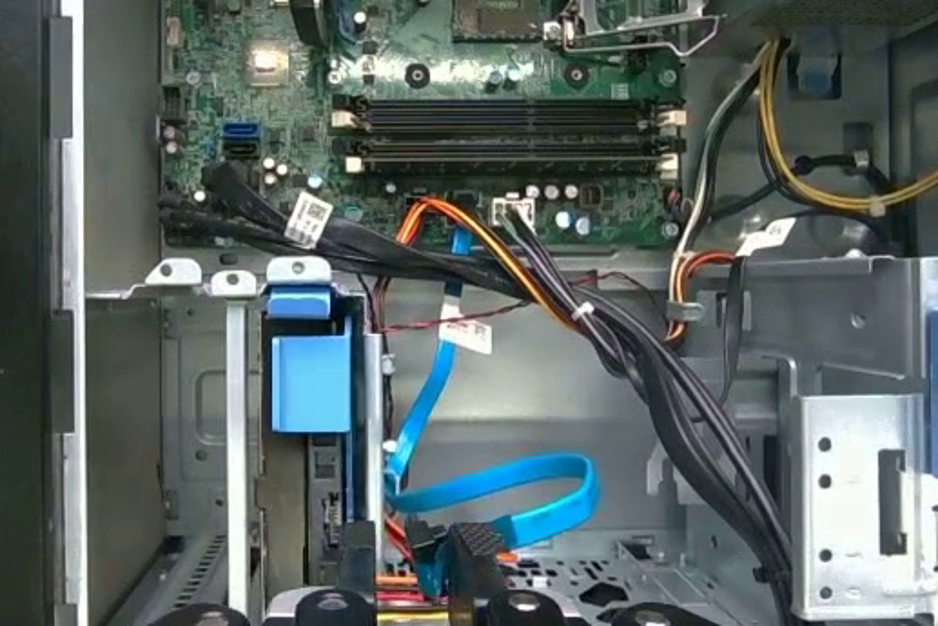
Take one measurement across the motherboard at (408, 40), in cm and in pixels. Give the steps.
Real size ≈ 23.2 cm
Edges: (162, 40), (661, 40)
Apparent size = 661 − 162 = 499 px
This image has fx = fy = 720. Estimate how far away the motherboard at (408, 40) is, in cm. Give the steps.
Depth = focal length × real size ÷ apparent size = 720 × 23.2 ÷ 499 = 33.5 cm
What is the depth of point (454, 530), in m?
0.156
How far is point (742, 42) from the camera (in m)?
0.332
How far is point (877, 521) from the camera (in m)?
0.193
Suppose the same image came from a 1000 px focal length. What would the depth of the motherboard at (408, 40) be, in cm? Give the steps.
Depth = focal length × real size ÷ apparent size = 1000 × 23.2 ÷ 499 = 46.5 cm
